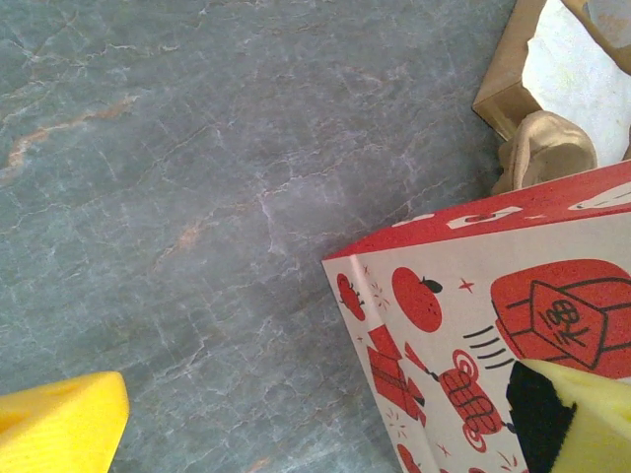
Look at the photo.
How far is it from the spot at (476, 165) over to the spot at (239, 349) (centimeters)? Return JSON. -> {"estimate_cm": 29.4}
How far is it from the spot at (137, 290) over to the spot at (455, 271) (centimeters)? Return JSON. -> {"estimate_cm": 19.8}
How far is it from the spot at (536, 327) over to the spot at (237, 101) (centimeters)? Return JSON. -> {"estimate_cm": 25.3}
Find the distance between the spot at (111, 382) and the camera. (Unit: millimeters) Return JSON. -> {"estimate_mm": 90}
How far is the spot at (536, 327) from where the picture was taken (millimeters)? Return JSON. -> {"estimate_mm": 147}
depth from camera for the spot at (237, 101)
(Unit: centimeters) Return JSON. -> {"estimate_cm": 30.1}
